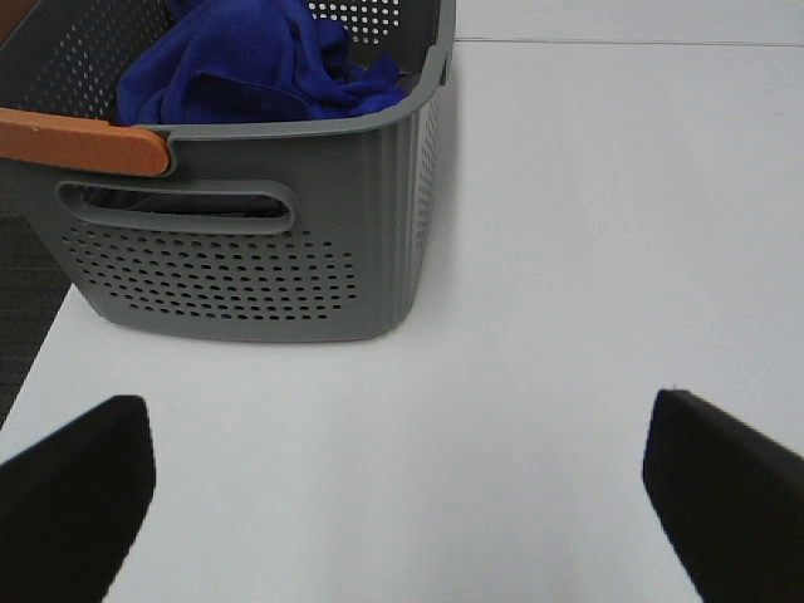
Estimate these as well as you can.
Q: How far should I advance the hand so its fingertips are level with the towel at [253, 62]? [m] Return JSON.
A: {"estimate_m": 0.414}
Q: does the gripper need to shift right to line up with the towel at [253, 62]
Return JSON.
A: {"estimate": false}
